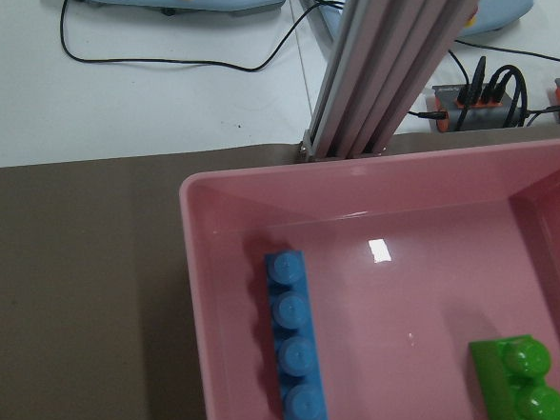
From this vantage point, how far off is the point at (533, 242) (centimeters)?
38.8 centimeters
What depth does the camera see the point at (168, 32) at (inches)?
23.5 inches
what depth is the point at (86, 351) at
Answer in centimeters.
33.9 centimeters
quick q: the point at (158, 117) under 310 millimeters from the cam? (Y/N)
N
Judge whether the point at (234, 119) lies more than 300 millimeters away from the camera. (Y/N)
Y
